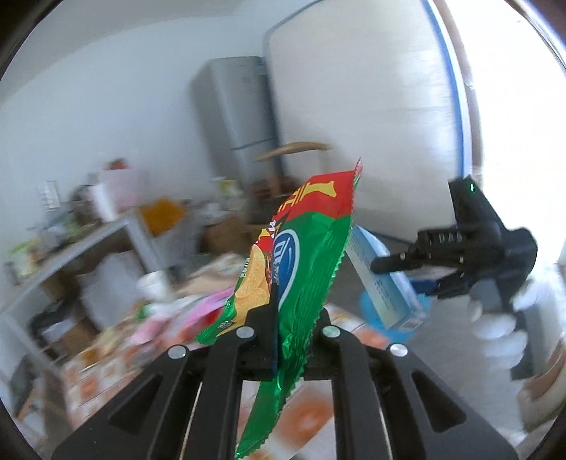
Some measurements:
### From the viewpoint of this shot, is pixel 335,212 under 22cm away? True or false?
True.

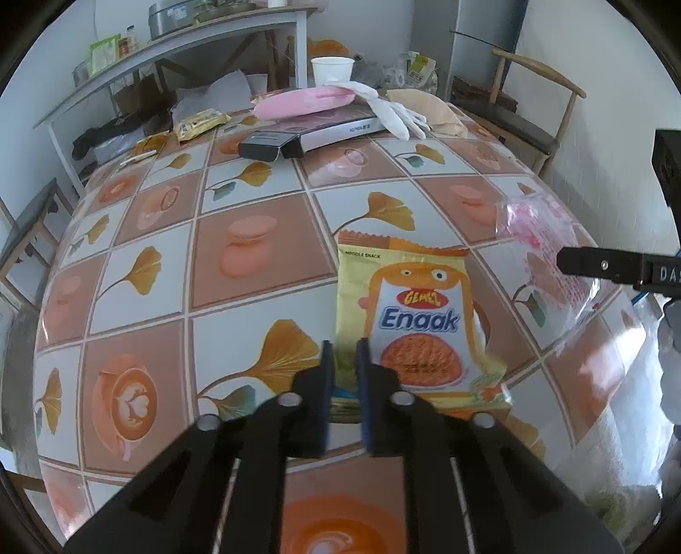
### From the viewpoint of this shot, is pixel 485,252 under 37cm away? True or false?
True.

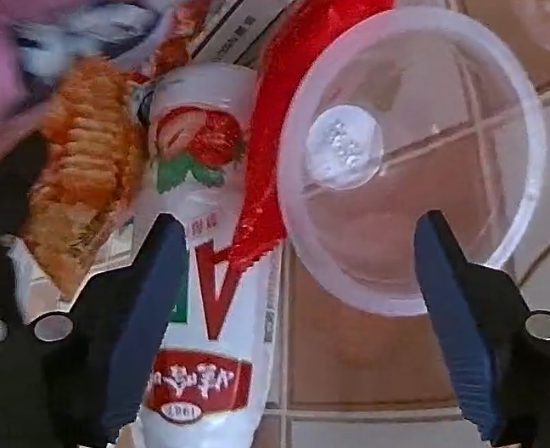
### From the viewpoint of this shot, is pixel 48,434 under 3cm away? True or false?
False.

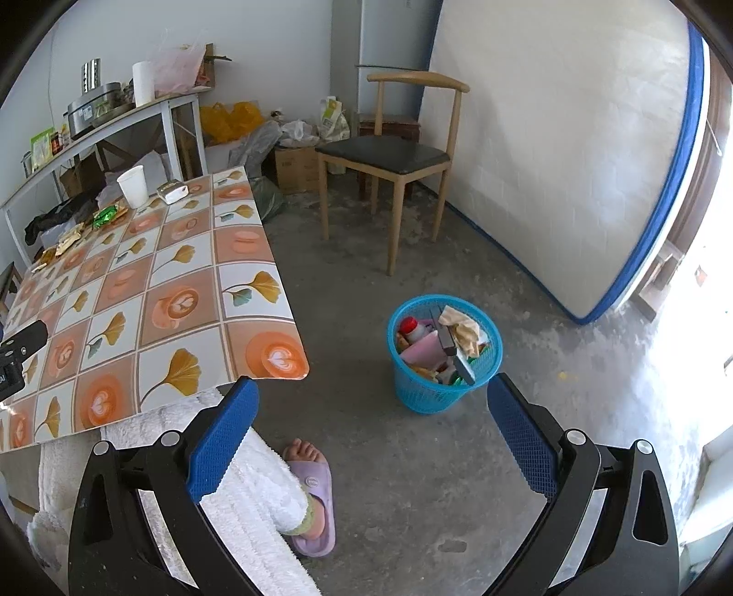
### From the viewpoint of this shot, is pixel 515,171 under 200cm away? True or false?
True.

